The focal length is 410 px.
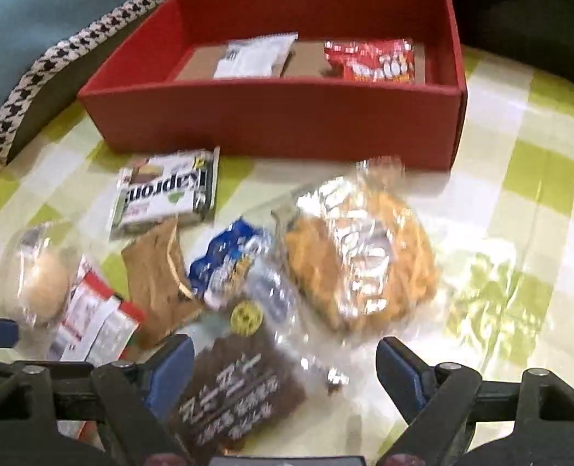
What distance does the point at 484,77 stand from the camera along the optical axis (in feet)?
1.042

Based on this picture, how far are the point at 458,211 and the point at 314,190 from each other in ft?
0.324

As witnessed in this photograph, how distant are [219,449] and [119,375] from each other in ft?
0.417

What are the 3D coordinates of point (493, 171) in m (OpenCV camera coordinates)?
(0.146, -0.044, 0.260)

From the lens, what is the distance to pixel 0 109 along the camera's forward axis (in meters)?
0.300

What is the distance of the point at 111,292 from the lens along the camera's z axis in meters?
0.232

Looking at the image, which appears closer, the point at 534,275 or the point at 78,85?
the point at 534,275

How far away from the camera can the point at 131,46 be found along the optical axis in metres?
0.330

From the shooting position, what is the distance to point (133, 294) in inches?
9.62

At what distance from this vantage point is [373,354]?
21.0 cm

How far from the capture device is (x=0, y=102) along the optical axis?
0.299 m

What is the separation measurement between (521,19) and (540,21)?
19mm

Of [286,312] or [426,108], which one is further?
[426,108]

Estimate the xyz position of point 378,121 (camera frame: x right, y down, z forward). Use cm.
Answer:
(5.6, -6.9, 24.2)

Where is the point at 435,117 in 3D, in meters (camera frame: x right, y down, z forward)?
(0.089, -0.070, 0.227)

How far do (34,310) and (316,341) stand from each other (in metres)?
0.175

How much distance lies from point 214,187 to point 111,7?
0.278 metres

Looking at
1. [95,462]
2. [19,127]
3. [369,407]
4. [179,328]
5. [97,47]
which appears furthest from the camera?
[97,47]

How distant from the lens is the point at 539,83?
0.303 m

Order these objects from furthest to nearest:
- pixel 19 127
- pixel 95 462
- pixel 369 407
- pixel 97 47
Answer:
pixel 97 47 → pixel 19 127 → pixel 369 407 → pixel 95 462

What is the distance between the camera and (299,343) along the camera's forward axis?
0.627 ft

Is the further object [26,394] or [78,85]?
[78,85]

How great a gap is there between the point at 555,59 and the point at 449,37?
14.4cm
